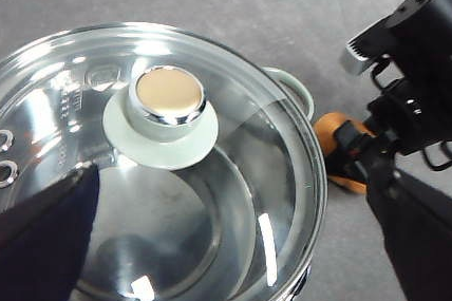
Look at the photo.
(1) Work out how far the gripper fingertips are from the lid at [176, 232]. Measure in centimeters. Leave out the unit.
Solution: 30.6
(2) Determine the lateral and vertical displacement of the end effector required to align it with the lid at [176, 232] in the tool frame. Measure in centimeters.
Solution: left by 5.0, then down by 19.8
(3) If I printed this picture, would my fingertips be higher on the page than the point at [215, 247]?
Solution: yes
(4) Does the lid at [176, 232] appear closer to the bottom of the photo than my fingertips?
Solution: yes
